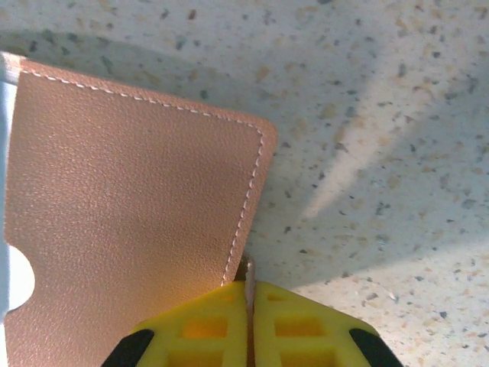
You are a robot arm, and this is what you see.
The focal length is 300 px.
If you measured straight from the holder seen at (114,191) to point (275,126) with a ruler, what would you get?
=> 4.5cm.
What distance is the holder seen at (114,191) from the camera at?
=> 7.7cm.
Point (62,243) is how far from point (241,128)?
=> 5.7cm.
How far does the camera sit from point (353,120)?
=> 8.0cm.
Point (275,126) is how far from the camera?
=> 7.8cm.
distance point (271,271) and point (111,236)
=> 4.8cm.
